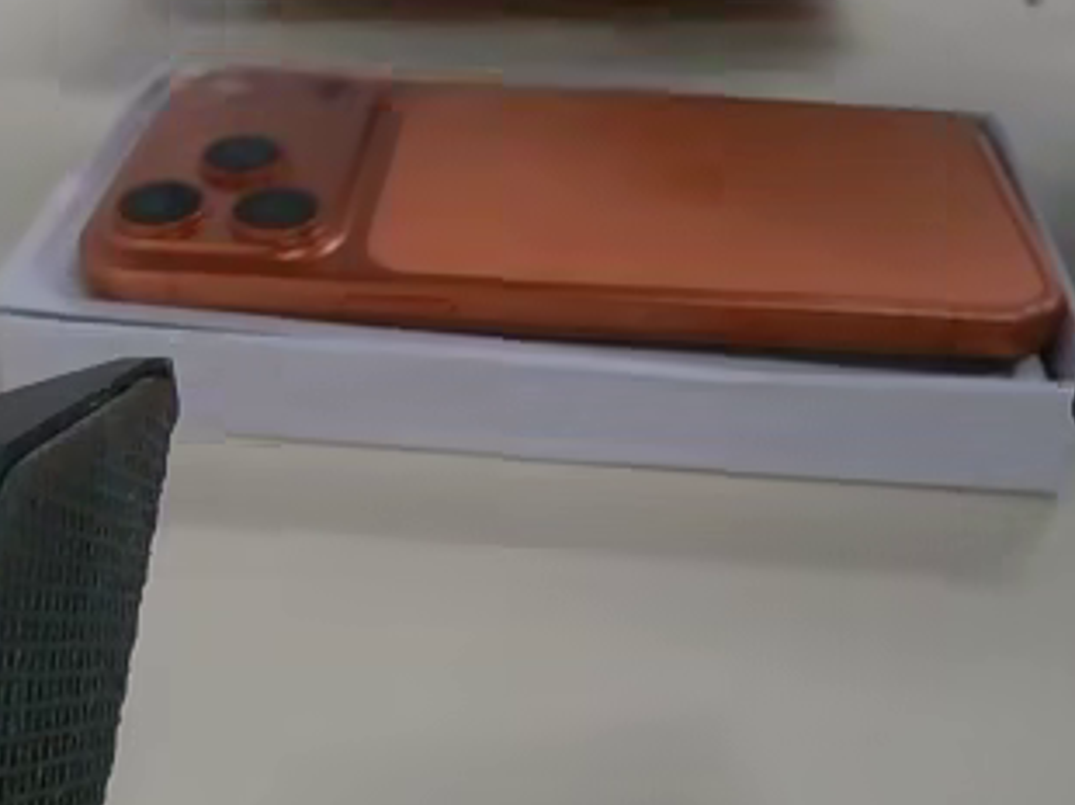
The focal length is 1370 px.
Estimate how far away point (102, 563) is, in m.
0.087
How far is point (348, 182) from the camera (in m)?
0.239
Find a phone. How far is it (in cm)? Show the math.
Position in the image: (289, 192)
Edge pixels: (116, 182), (1040, 243)
Apparent span = √((1040 − 116)² + (243 − 182)²) = 926 px
Actual span ≈ 15.9 cm
Distance = focal length × actual span ÷ apparent span = 1370 × 15.9 ÷ 926 = 23.5 cm
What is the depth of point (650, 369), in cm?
21.2
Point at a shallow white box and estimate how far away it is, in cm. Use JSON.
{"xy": [261, 379], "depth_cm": 22.2}
